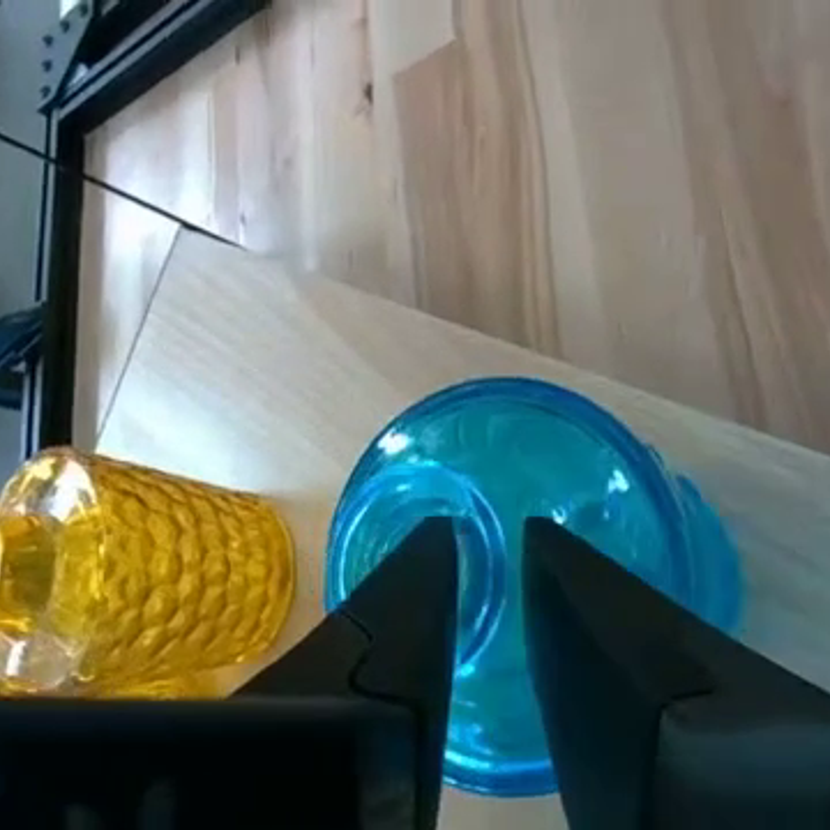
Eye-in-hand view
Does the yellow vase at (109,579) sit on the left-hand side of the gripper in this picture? yes
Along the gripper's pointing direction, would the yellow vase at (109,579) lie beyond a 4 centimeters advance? yes
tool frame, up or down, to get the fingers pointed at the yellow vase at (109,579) down
